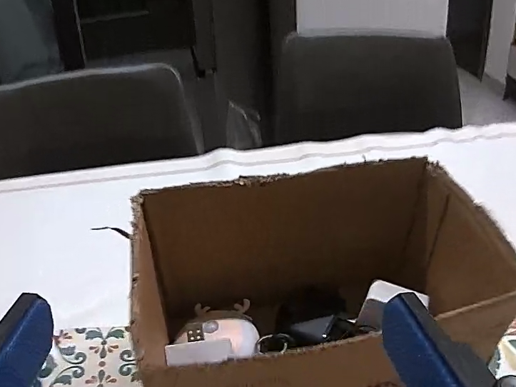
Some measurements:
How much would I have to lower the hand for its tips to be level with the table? Around 22.3 centimeters.
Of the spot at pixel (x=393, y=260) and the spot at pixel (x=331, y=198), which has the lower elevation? The spot at pixel (x=393, y=260).
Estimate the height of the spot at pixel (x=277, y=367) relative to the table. Around 13.7 centimeters.
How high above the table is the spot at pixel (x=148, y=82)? Around 9.4 centimeters.
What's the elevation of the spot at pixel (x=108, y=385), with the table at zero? Around 0.0 centimeters.
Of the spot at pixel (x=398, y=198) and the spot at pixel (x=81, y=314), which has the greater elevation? The spot at pixel (x=398, y=198).
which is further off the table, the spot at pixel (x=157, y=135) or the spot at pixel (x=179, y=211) The spot at pixel (x=179, y=211).
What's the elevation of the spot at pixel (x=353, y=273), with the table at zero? Around 3.7 centimeters.
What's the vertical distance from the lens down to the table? Around 32.3 centimeters.
